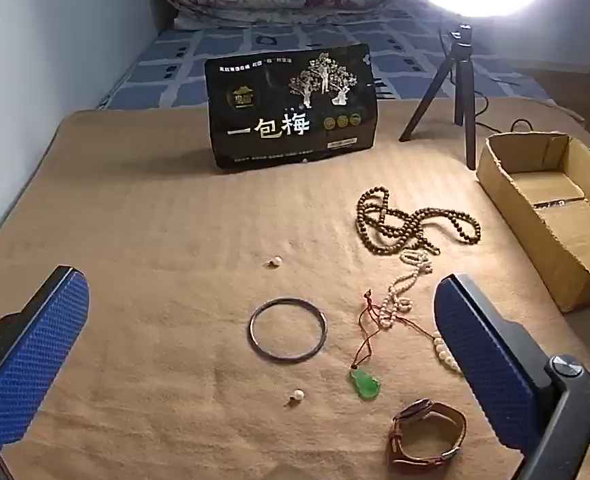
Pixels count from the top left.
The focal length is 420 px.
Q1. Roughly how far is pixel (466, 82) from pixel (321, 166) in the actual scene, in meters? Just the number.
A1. 0.245

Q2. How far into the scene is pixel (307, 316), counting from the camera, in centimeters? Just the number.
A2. 39.2

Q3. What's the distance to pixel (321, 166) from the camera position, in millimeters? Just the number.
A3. 578

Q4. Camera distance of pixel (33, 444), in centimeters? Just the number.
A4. 27.3

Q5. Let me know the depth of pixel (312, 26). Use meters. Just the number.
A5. 1.162

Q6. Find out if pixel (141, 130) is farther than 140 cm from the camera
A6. Nope.

